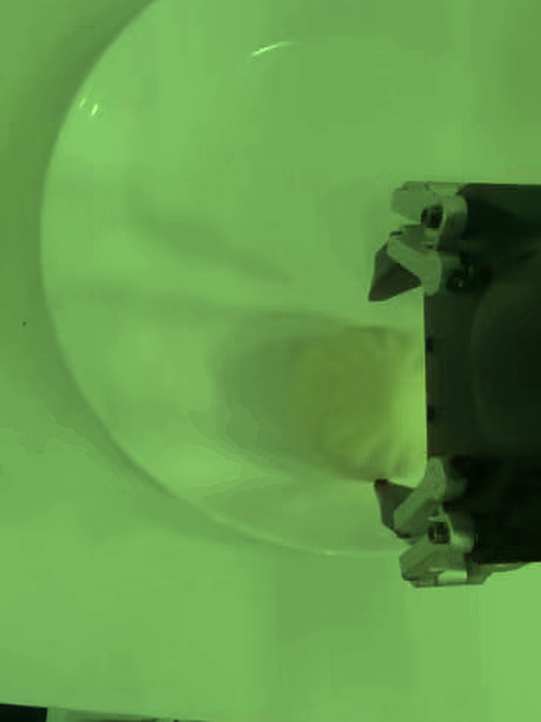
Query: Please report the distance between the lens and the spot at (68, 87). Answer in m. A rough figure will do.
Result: 0.29
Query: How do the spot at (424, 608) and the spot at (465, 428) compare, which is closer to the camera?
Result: spot at (465, 428)
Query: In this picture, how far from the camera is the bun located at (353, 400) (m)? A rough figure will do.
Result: 0.27
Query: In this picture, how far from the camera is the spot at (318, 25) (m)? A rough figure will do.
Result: 0.28
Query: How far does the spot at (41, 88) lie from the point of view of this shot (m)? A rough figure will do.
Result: 0.29
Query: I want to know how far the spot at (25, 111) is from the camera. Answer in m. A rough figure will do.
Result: 0.29
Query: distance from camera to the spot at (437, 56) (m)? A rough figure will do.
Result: 0.28
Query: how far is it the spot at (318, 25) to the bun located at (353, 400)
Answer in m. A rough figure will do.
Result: 0.21
